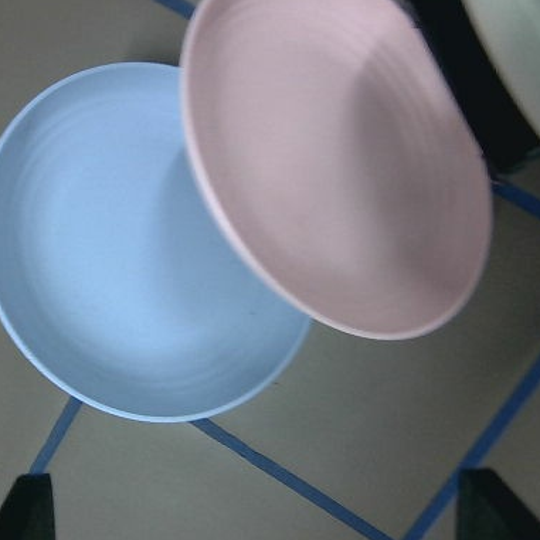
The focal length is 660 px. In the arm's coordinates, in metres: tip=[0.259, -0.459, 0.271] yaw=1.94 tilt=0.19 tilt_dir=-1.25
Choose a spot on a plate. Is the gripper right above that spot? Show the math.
Plate: pixel (335, 155)
Going straight down, the gripper lands at: (300, 291)
Error right in the image ≈ 0.022 m
Error up in the image ≈ 0.086 m
Image right, in the arm's axes = (cos(yaw), sin(yaw)) = (cos(1.94), sin(1.94)) = (-0.361, 0.933)
Image up, in the arm's axes = (-sin(yaw), cos(yaw)) = (-0.933, -0.361)
Move = error right × image right + error up × image up = 0.022 × (-0.361, 0.933) + 0.086 × (-0.933, -0.361) = (-0.088, -0.011) m
Target = tip + move = (0.259, -0.459) + (-0.088, -0.011) = (0.171, -0.470) m
Length of the move = √((-0.088)² + (-0.011)²) = 0.089 m
Lined up (within 0.02 m)? 0.089 ≥ 0.02, so no
